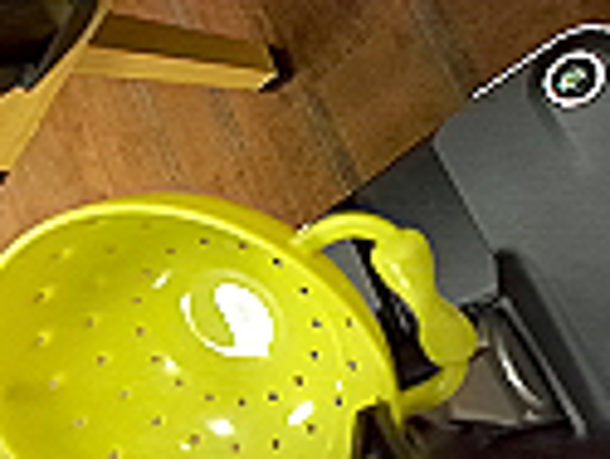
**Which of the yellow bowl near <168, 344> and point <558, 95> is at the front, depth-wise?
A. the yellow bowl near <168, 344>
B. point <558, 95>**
A.

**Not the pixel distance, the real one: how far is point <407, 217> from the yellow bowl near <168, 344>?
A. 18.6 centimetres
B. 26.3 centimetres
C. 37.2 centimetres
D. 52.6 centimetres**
D.

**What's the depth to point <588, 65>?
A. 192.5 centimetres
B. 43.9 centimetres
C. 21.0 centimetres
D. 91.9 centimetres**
B.

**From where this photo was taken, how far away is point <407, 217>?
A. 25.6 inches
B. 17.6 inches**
A.

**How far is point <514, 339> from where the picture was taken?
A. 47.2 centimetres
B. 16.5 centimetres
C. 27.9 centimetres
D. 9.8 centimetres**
A.

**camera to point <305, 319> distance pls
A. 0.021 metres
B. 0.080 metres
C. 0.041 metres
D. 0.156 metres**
D.

